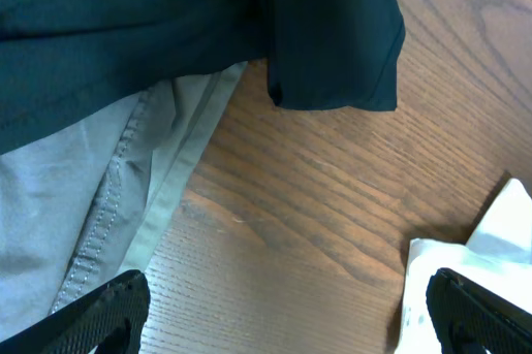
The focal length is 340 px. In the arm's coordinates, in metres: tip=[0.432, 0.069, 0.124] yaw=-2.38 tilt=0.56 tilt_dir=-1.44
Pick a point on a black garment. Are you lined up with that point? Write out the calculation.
Black garment: at (67, 44)
Going straight down, the gripper lands at: (217, 216)
Gap right in the image: about -0.075 m
Gap up in the image: about 0.088 m
Image right, in the arm's axes = (cos(yaw), sin(yaw)) = (cos(-2.38), sin(-2.38)) = (-0.724, -0.690)
Image up, in the arm's axes = (-sin(yaw), cos(yaw)) = (0.690, -0.724)
Move = gap right * image right + gap up * image up = -0.075 * (-0.724, -0.690) + 0.088 * (0.690, -0.724) = (0.115, -0.012) m
Target = tip + move = (0.432, 0.069) + (0.115, -0.012) = (0.547, 0.057) m
Length of the move = sqrt(0.115^2 + (-0.012)^2) = 0.116 m
Lined up (within 0.02 m)? 0.116 >= 0.02, so no
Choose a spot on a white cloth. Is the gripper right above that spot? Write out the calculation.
White cloth: at (512, 259)
Going straight down, the gripper lands at: (217, 216)
Gap right in the image: about 0.244 m
Gap up in the image: about -0.044 m
Image right, in the arm's axes = (cos(yaw), sin(yaw)) = (cos(-2.38), sin(-2.38)) = (-0.724, -0.690)
Image up, in the arm's axes = (-sin(yaw), cos(yaw)) = (0.690, -0.724)
Move = gap right * image right + gap up * image up = 0.244 * (-0.724, -0.690) + (-0.044) * (0.690, -0.724) = (-0.207, -0.137) m
Target = tip + move = (0.432, 0.069) + (-0.207, -0.137) = (0.225, -0.068) m
Length of the move = sqrt((-0.207)^2 + (-0.137)^2) = 0.248 m
Lined up (within 0.02 m)? 0.248 >= 0.02, so no
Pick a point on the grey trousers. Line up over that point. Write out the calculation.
Grey trousers: at (63, 218)
Going straight down, the gripper lands at: (217, 216)
Gap right in the image: about -0.080 m
Gap up in the image: about 0.007 m
Image right, in the arm's axes = (cos(yaw), sin(yaw)) = (cos(-2.38), sin(-2.38)) = (-0.724, -0.690)
Image up, in the arm's axes = (-sin(yaw), cos(yaw)) = (0.690, -0.724)
Move = gap right * image right + gap up * image up = -0.080 * (-0.724, -0.690) + 0.007 * (0.690, -0.724) = (0.063, 0.050) m
Target = tip + move = (0.432, 0.069) + (0.063, 0.050) = (0.495, 0.119) m
Length of the move = sqrt(0.063^2 + 0.050^2) = 0.080 m
Lined up to begin with (within 0.02 m)? 0.080 >= 0.02, so no
